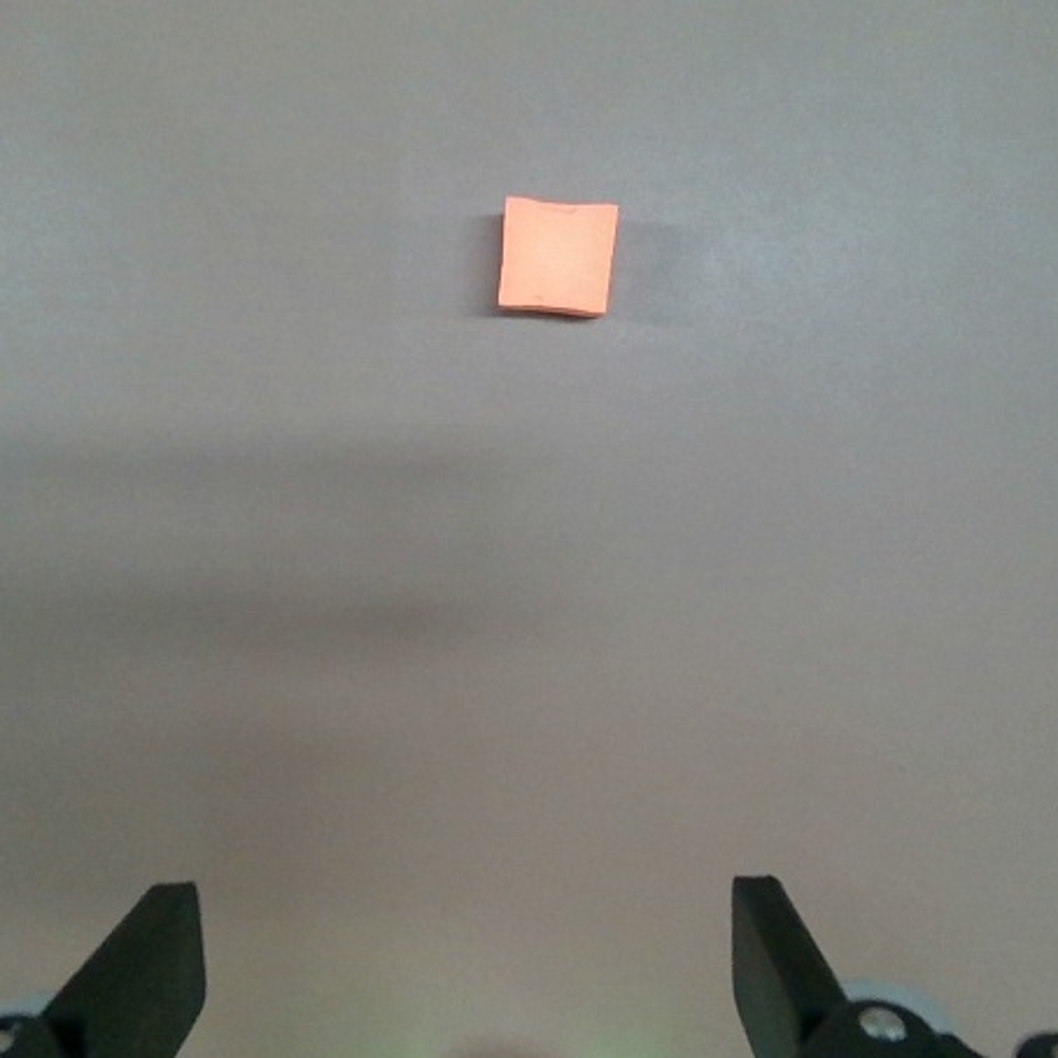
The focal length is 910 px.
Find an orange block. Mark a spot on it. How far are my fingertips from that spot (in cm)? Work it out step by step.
Where the fingertips would meet: at (468, 891), depth ≈ 16.4 cm
Orange block: at (555, 243), depth ≈ 51.7 cm
Forward = object depth − fingertip depth = 51.7 − 16.4 = 35.3 cm
Right of the fingertips ≈ 2.7 cm
Down from the fingertips ≈ -24.3 cm
Total distance = √(forward² + right² + down²) = √(35.3² + 2.7² + (-24.3)²) = 42.9 cm
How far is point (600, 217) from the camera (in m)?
0.510
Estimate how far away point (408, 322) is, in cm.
57.4
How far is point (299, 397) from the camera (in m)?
0.587
